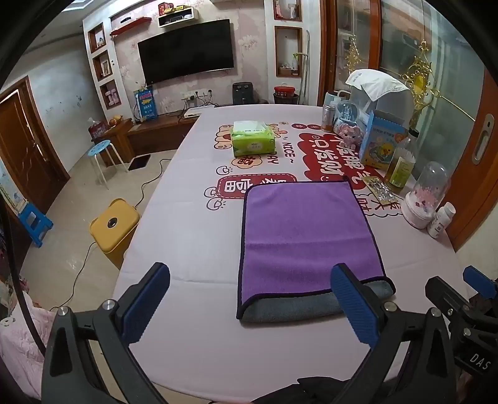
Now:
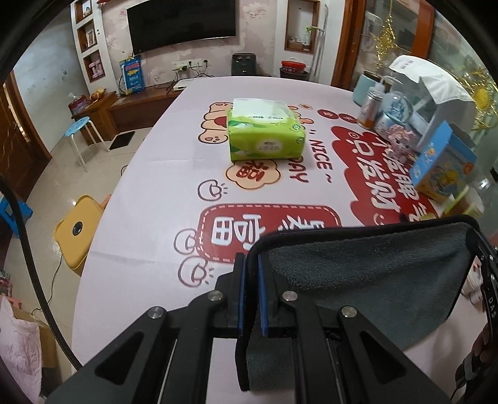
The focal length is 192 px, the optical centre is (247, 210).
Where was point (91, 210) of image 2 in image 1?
[125, 208]
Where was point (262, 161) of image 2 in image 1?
[252, 155]
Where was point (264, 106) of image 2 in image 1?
[251, 124]
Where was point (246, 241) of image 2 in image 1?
[242, 189]
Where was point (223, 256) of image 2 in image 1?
[230, 196]
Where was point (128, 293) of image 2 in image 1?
[175, 218]
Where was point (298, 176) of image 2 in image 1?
[272, 161]
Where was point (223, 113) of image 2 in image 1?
[228, 131]
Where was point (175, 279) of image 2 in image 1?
[204, 208]
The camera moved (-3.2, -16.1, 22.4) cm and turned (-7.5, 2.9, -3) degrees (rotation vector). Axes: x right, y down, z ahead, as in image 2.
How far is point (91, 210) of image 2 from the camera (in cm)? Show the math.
Same point in image 1: (125, 208)
Lens distortion: too large to triangulate
Estimated depth ≈ 63.7 cm
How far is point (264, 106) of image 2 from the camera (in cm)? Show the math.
Same point in image 1: (251, 124)
Lens distortion: too large to triangulate
Estimated depth ≈ 32.6 cm
